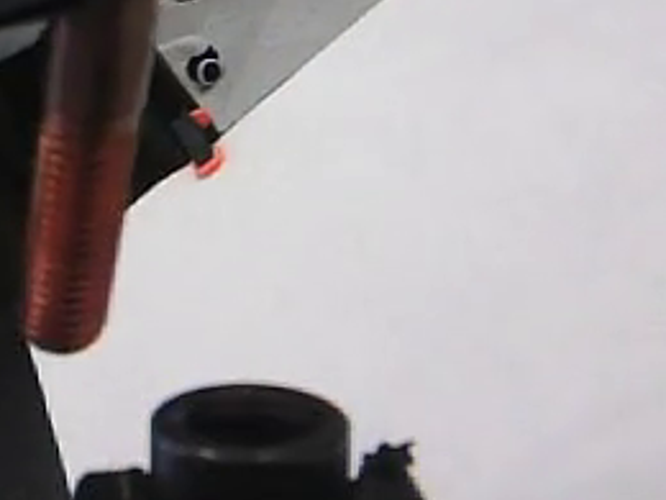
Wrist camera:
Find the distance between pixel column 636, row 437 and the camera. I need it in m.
0.421
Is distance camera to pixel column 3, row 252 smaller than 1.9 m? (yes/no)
yes
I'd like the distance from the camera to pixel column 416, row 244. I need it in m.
0.536
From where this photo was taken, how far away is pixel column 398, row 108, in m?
0.604
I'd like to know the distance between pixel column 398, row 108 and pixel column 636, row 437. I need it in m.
0.232
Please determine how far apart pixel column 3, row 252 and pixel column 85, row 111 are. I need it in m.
1.129
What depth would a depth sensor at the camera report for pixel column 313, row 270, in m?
0.565
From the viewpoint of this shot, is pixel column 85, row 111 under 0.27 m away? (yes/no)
yes
